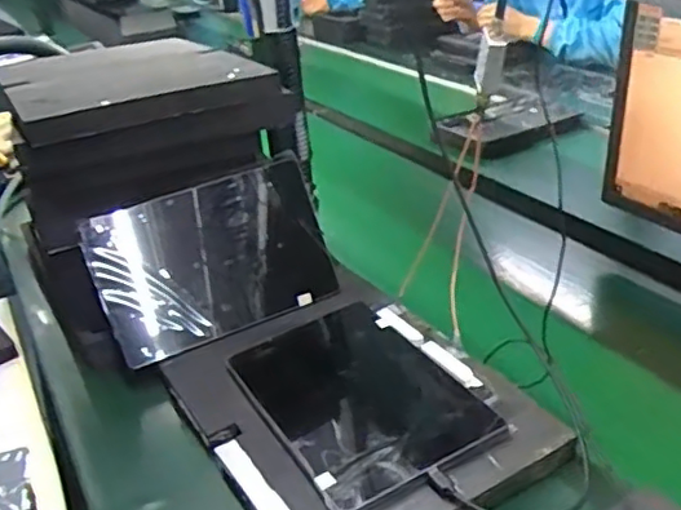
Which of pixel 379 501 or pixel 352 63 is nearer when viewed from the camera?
pixel 379 501

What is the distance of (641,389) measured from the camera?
672mm

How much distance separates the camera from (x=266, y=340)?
0.770 metres

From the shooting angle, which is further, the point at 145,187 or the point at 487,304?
the point at 487,304

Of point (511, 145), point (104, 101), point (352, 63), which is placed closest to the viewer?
point (104, 101)

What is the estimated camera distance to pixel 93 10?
8.067 ft

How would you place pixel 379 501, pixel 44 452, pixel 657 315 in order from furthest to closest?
pixel 44 452, pixel 657 315, pixel 379 501

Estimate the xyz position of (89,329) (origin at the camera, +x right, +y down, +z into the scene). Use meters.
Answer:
(-0.266, 0.079, 0.774)

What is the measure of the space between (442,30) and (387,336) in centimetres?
128.9

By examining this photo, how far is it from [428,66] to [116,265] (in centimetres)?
113.6

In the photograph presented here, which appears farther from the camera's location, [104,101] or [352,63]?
[352,63]

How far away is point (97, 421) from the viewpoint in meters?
0.752

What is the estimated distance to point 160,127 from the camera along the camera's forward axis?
0.695 meters

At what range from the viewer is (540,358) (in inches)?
26.05

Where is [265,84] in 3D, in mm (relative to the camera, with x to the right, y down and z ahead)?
(-77, -176, 761)

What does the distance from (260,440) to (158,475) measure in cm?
11.0

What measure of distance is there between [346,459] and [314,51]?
148.8cm

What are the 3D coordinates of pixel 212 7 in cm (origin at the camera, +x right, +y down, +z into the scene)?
(-43.3, -83.9, 249.4)

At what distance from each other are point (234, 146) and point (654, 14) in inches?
19.00

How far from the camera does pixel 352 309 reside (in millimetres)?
782

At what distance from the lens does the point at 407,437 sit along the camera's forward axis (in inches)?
24.03

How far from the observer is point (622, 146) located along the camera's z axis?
2.935ft

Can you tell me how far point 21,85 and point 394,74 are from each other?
120.2cm
